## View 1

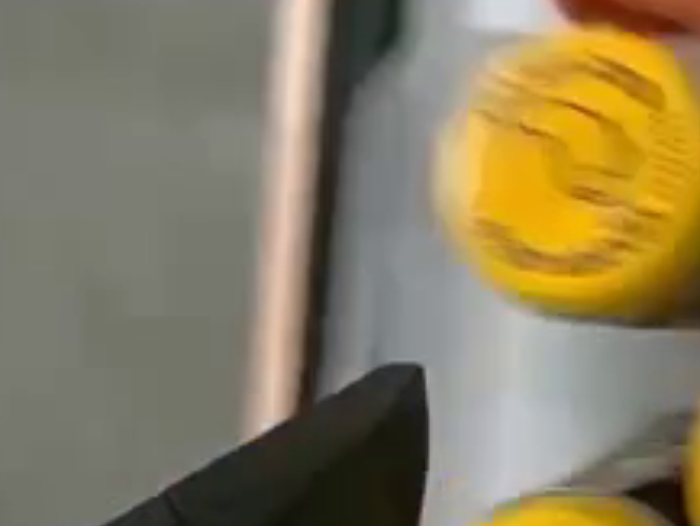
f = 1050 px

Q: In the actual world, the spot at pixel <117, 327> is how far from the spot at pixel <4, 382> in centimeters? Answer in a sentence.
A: The real-world distance between the spot at pixel <117, 327> and the spot at pixel <4, 382> is approximately 20.9 centimetres.
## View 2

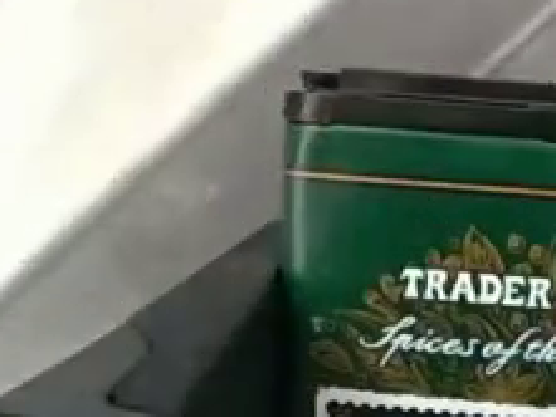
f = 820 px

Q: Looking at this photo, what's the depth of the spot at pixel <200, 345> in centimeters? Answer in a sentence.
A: The camera is separated from the spot at pixel <200, 345> by 7.4 centimetres.
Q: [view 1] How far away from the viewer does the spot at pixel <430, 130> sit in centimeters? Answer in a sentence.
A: The camera is separated from the spot at pixel <430, 130> by 30.4 centimetres.
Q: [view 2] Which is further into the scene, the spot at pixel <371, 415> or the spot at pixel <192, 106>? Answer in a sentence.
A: As for the spot at pixel <371, 415> and the spot at pixel <192, 106>, the farther away is the spot at pixel <192, 106>.
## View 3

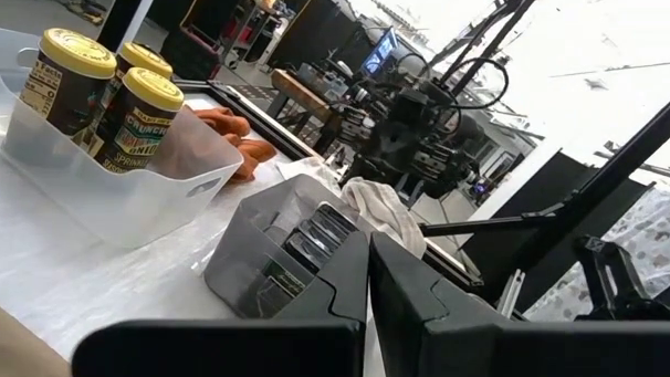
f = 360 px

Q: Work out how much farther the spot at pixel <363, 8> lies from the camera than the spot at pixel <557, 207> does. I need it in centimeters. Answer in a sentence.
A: The distance from the camera to the spot at pixel <363, 8> exceeds that to the spot at pixel <557, 207> by 394.7 centimetres.
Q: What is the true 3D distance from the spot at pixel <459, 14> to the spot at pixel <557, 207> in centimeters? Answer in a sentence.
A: The straight-line distance between the spot at pixel <459, 14> and the spot at pixel <557, 207> is 429.4 centimetres.
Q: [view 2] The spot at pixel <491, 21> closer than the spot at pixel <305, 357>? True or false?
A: False.
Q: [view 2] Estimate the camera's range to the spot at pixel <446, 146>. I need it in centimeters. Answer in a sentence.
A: The spot at pixel <446, 146> appears at a camera distance of 7.8 centimetres.
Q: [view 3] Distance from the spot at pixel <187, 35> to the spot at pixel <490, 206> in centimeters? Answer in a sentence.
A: Going straight from the spot at pixel <490, 206> to the spot at pixel <187, 35> covers 396.1 centimetres.
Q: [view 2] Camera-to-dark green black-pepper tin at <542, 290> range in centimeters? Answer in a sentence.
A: The range from the camera to the dark green black-pepper tin at <542, 290> is 7.7 centimetres.
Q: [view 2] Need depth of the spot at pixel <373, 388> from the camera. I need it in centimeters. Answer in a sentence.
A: Seen from the camera, the spot at pixel <373, 388> lies at a depth of 8.3 centimetres.
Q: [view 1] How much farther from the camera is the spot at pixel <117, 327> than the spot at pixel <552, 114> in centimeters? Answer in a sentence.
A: The spot at pixel <117, 327> is more remote from the camera than the spot at pixel <552, 114> by 136.4 centimetres.
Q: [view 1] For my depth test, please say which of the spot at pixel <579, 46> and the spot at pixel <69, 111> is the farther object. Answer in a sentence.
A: Of the spot at pixel <579, 46> and the spot at pixel <69, 111>, the one with the larger depth is the spot at pixel <69, 111>.
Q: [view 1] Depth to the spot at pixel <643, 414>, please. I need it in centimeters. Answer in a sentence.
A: The range from the camera to the spot at pixel <643, 414> is 26.8 centimetres.
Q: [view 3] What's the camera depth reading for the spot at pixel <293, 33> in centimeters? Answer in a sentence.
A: Looking through the camera, the spot at pixel <293, 33> is about 496.2 centimetres away.
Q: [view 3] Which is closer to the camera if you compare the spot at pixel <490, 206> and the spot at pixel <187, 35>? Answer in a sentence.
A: From the camera's viewpoint, the closer of the spot at pixel <490, 206> and the spot at pixel <187, 35> is the spot at pixel <187, 35>.
